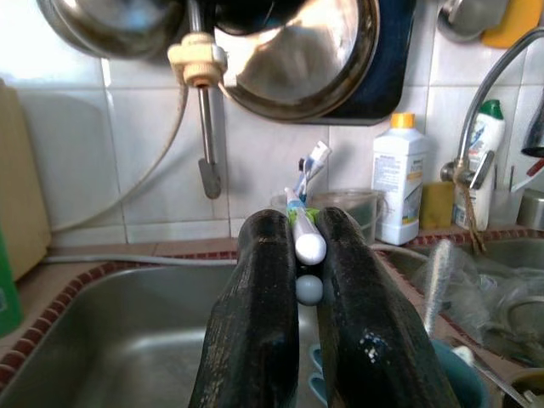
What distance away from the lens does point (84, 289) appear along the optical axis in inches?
19.61

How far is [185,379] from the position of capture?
52.4cm

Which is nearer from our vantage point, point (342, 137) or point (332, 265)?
point (332, 265)

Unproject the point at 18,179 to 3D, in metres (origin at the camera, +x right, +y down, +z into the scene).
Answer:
(-0.366, -0.033, 0.484)

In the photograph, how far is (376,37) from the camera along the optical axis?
52.3 centimetres

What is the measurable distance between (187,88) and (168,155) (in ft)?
0.557

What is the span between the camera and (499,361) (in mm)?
332

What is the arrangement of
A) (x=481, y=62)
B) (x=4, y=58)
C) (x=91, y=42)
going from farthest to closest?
(x=481, y=62)
(x=4, y=58)
(x=91, y=42)

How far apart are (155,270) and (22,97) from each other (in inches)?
13.51

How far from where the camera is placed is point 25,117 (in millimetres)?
541

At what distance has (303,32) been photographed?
0.498 meters

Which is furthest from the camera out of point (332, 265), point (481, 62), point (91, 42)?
point (481, 62)

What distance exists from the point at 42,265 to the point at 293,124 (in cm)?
47.8

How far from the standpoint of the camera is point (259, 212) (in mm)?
98

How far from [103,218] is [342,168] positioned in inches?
17.61

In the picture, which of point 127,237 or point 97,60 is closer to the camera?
point 97,60

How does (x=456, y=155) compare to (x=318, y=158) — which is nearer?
(x=318, y=158)

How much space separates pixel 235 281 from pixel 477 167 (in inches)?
26.99

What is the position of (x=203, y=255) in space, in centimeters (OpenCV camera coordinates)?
(-12.1, 8.9, 58.3)

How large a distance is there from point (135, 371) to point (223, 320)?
0.569 meters

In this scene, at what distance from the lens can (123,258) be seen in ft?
1.828

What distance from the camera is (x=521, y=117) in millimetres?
676

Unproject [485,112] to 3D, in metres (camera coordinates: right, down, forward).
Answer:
(0.386, -0.165, 0.618)
